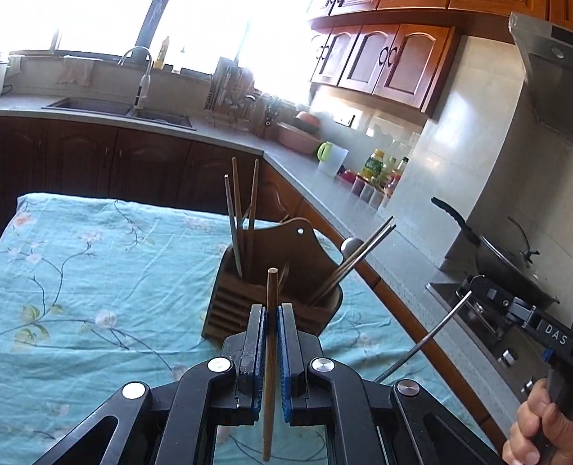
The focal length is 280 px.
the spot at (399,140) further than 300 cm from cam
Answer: no
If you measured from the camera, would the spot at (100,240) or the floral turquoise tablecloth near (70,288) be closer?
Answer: I'd say the floral turquoise tablecloth near (70,288).
